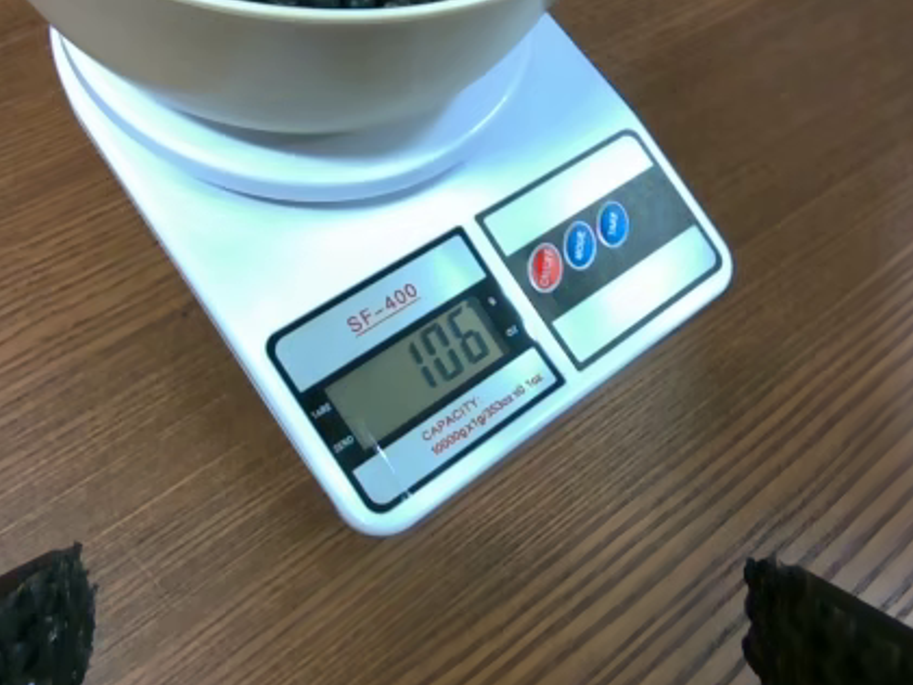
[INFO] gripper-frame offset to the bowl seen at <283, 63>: left 29 mm, up 62 mm, forward 75 mm
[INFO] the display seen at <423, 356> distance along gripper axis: 105 mm
